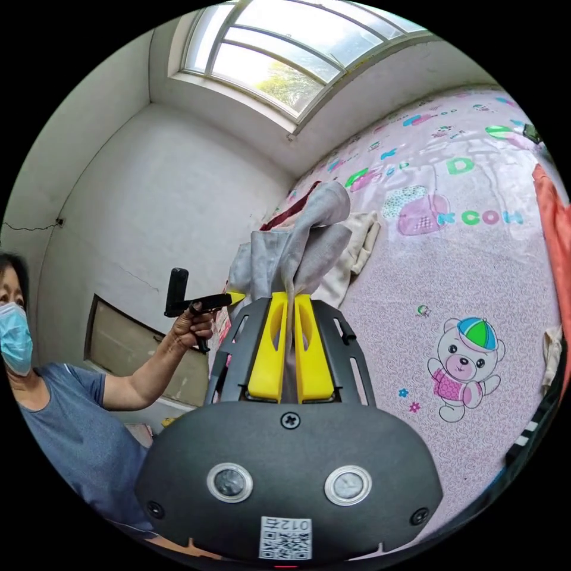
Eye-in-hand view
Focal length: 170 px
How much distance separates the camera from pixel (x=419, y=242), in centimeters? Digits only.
30.2
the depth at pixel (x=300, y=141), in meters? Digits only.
1.496
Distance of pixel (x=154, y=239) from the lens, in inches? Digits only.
57.5
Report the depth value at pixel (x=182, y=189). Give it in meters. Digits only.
1.515
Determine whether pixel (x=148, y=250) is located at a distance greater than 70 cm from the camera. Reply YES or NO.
YES.
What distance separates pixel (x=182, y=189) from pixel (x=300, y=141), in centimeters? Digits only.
148.6
